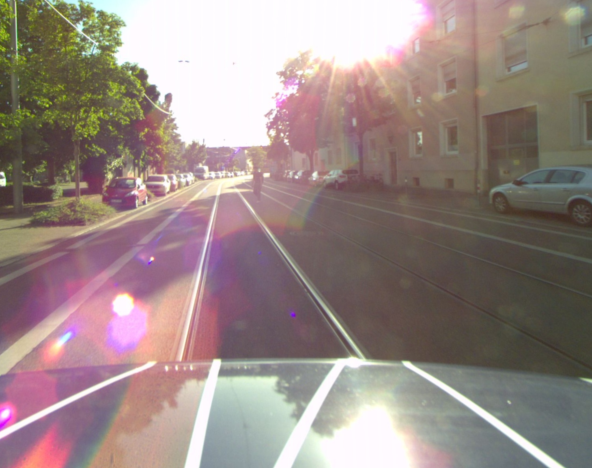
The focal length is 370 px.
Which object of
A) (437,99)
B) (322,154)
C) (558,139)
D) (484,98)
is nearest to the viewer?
(558,139)

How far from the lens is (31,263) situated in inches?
267

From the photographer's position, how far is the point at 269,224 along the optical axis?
454 inches

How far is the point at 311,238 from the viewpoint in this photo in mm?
9278

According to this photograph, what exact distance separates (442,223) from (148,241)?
27.4 ft

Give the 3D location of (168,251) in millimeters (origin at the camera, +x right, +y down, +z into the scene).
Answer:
(-2763, 395, 7720)

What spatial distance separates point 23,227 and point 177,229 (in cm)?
490

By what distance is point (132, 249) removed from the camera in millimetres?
7987

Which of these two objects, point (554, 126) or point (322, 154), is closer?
point (554, 126)

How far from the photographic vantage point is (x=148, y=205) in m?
19.1

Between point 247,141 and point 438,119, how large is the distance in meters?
37.5

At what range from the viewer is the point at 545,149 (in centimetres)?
1560

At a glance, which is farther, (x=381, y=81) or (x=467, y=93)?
(x=381, y=81)

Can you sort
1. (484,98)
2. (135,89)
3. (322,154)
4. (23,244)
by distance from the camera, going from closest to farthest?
(23,244) < (135,89) < (484,98) < (322,154)

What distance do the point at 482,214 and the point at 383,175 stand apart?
52.1 ft

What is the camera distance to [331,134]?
1391 inches

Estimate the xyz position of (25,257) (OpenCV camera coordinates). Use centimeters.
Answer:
(-588, 58, 720)

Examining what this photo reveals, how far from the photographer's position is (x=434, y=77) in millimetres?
21673

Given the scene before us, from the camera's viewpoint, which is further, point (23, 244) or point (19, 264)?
point (23, 244)

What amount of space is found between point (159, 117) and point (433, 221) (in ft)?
54.2

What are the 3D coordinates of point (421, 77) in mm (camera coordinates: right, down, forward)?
(7265, -9309, 22812)

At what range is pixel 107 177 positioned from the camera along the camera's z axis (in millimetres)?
22155

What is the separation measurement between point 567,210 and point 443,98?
1232cm
